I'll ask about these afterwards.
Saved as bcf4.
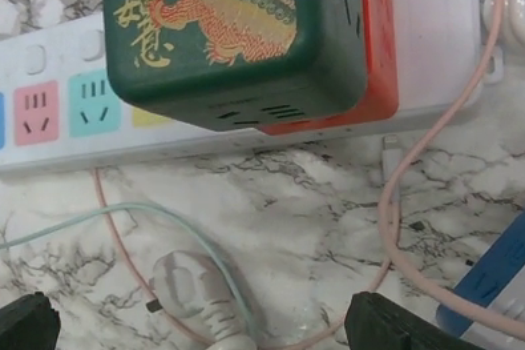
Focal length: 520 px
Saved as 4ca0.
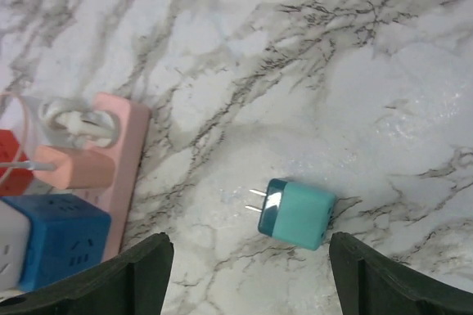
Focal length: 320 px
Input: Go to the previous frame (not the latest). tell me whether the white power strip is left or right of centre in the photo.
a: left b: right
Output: a
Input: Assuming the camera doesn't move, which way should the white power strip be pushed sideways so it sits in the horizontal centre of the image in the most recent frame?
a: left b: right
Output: b
